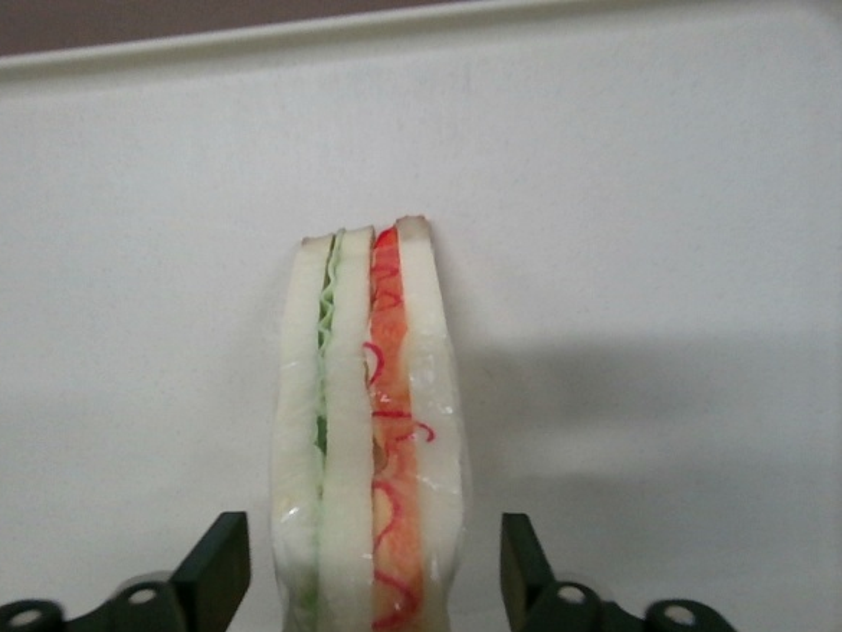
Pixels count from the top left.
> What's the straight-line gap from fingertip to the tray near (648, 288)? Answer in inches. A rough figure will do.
5 in
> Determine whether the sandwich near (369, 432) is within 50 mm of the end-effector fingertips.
yes
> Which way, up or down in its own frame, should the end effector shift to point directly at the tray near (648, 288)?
up
